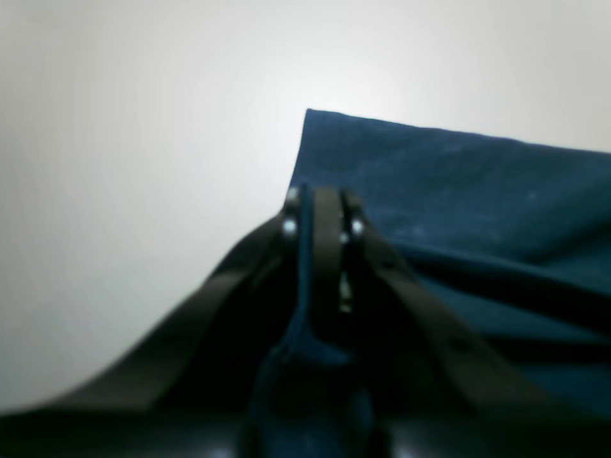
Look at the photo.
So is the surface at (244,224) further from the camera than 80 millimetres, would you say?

yes

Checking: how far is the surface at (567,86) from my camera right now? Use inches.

It's 6.9 inches away.

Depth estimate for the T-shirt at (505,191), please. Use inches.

It's roughly 6.2 inches from the lens.

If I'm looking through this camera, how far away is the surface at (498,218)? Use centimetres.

The depth is 15.5 centimetres.

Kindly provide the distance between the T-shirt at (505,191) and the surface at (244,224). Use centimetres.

12.5 centimetres or so.

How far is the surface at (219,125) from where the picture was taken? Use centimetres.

Roughly 19.1 centimetres from the viewpoint.

